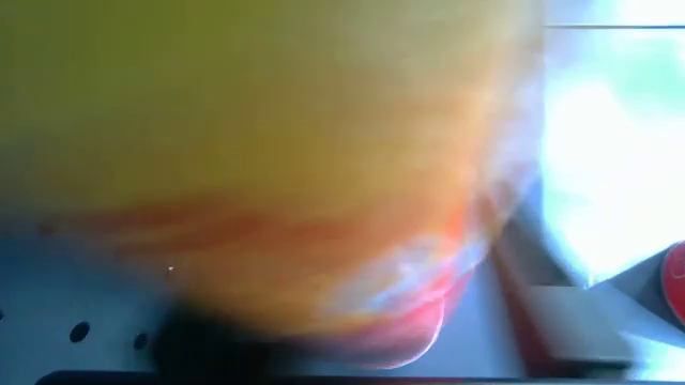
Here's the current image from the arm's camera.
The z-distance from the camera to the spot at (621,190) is 21 centimeters.
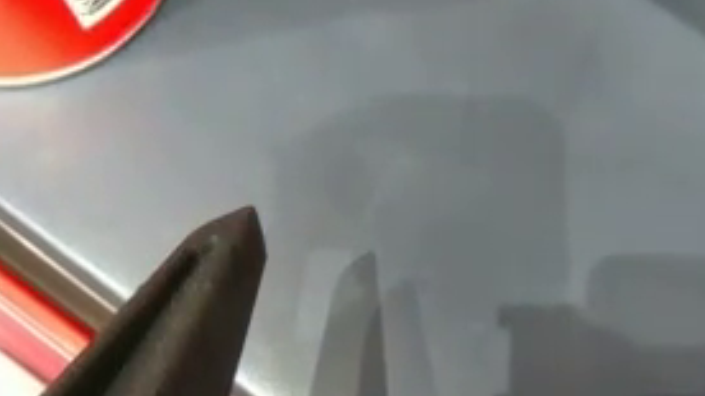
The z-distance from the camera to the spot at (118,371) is 9 centimeters.
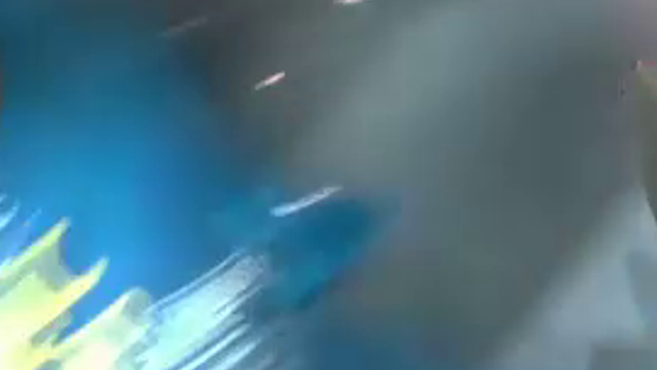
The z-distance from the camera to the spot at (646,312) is 28 centimeters.
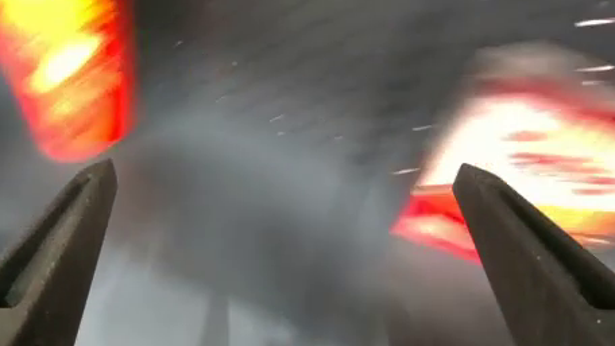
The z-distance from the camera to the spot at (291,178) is 36 centimeters.
